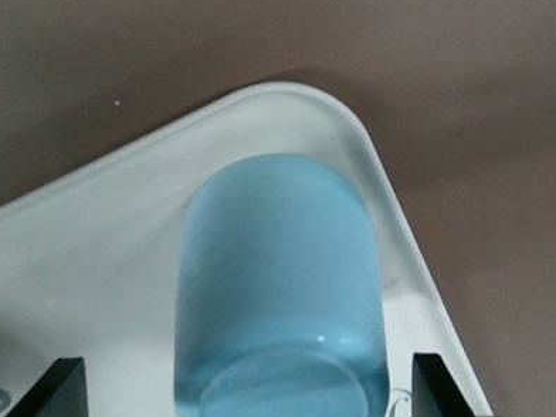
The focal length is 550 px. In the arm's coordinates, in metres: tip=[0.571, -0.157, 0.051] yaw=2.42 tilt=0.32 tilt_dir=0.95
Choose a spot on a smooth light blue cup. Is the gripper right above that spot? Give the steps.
Smooth light blue cup: pixel (280, 343)
Spot straight below the gripper: (252, 365)
Error right in the image ≈ 0.009 m
Error up in the image ≈ 0.031 m
Image right, in the arm's axes = (cos(yaw), sin(yaw)) = (cos(2.42), sin(2.42)) = (-0.751, 0.661)
Image up, in the arm's axes = (-sin(yaw), cos(yaw)) = (-0.661, -0.751)
Move = error right × image right + error up × image up = 0.009 × (-0.751, 0.661) + 0.031 × (-0.661, -0.751) = (-0.027, -0.017) m
Target = tip + move = (0.571, -0.157) + (-0.027, -0.017) = (0.544, -0.174) m
Distance to move = √((-0.027)² + (-0.017)²) = 0.032 m
Lined up (within 0.02 m)? 0.032 ≥ 0.02, so no
